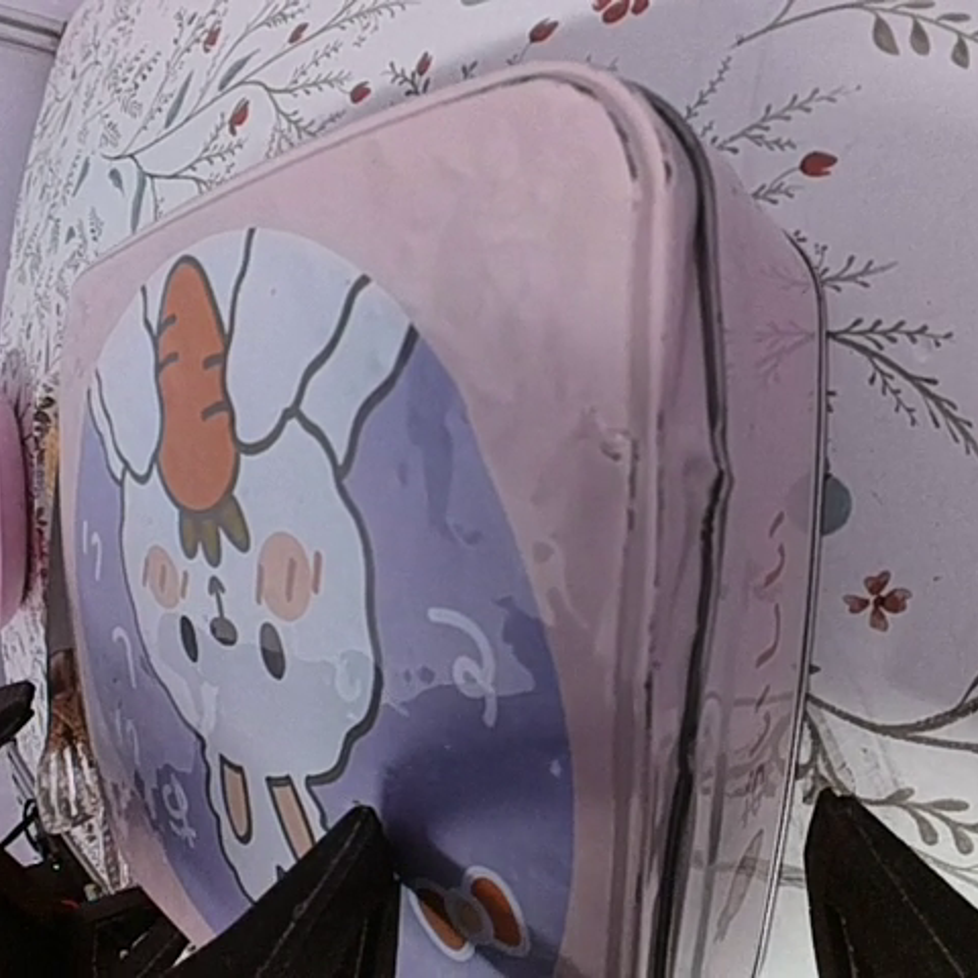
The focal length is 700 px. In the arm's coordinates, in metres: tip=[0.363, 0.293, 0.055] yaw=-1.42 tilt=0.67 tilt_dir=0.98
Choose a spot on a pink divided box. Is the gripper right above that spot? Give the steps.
Pink divided box: pixel (443, 473)
Spot straight below the gripper: (602, 840)
Gap right in the image ~ -0.008 m
Gap up in the image ~ 0.054 m
Image right, in the arm's axes = (cos(yaw), sin(yaw)) = (cos(-1.42), sin(-1.42)) = (0.150, -0.989)
Image up, in the arm's axes = (-sin(yaw), cos(yaw)) = (0.989, 0.150)
Move = gap right * image right + gap up * image up = -0.008 * (0.150, -0.989) + 0.054 * (0.989, 0.150) = (0.052, 0.016) m
Goal = tip + move = (0.363, 0.293) + (0.052, 0.016) = (0.415, 0.309) m
Length of the move = sqrt(0.052**2 + 0.016**2) = 0.054 m
Lined up (within 0.02 m)? 0.054 >= 0.02, so no
